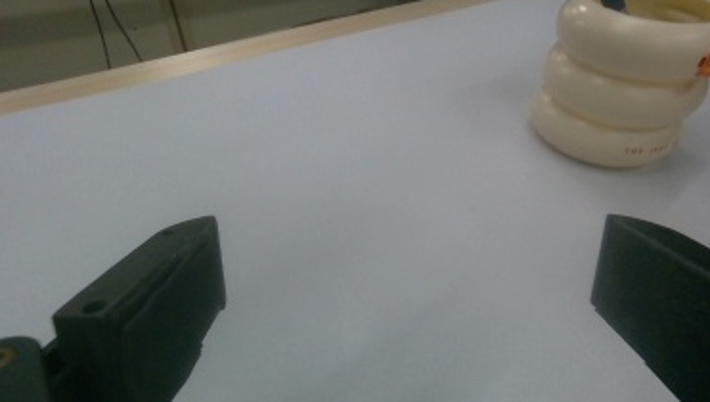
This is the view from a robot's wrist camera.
Along the camera's viewing axis, the pot @ 632,79 is 242 millimeters out.
From where the picture was taken, the spot at pixel 175,60 is about 468 millimeters away.
The camera sees the spot at pixel 152,96 at a depth of 363 millimeters.
The depth of the spot at pixel 435,0 is 620 millimeters.
From the viewpoint of this photo, the spot at pixel 261,4 is 1544 millimeters away.
